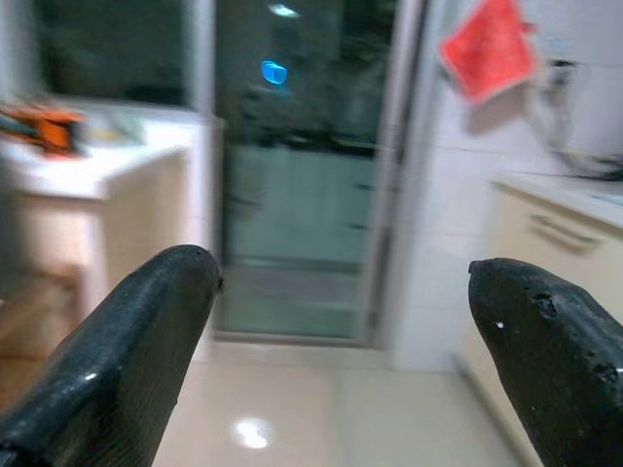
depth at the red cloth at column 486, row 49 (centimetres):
98.1
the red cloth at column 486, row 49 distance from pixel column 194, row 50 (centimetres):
75.9
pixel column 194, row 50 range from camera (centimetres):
107.5
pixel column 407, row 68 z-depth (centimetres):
115.3
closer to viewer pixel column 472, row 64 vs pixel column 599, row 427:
pixel column 599, row 427
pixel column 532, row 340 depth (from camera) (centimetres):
7.6
